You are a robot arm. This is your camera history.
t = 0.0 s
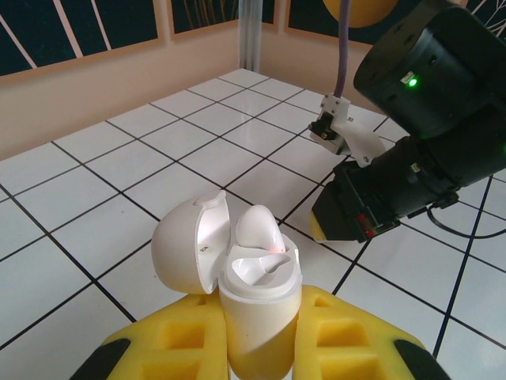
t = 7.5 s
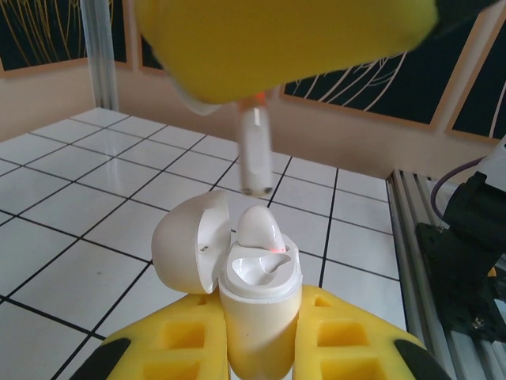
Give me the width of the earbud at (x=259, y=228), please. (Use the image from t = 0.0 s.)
13 millimetres.
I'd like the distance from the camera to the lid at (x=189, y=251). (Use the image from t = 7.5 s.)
70 millimetres.
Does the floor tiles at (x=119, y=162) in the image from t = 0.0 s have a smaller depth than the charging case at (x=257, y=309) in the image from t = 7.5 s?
No.
